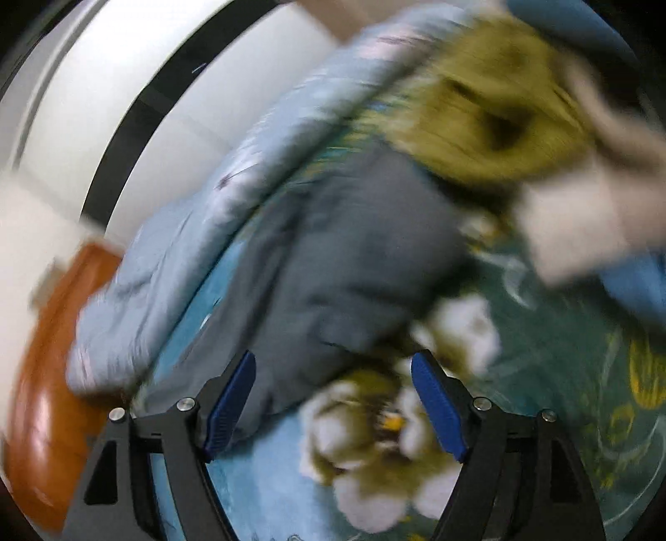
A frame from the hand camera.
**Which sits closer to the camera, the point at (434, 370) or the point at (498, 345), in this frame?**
The point at (434, 370).

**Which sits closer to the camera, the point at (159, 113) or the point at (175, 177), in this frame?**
The point at (159, 113).

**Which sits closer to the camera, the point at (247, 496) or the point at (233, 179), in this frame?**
The point at (247, 496).

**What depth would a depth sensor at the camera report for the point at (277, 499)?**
Around 15.7 cm.

